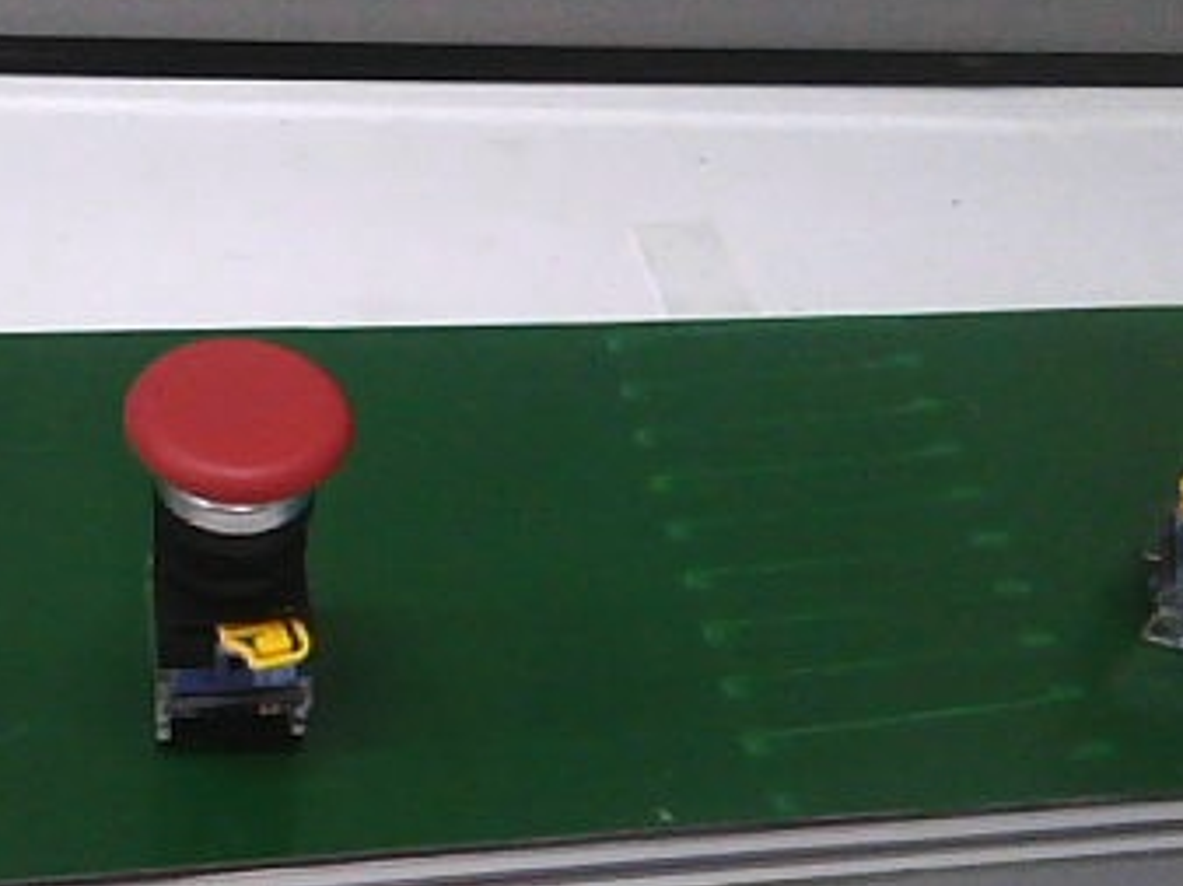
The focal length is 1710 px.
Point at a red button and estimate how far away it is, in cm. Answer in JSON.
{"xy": [236, 418], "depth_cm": 29.6}
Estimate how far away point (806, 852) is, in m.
0.351
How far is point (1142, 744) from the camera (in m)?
0.366
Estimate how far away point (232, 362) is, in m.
0.304
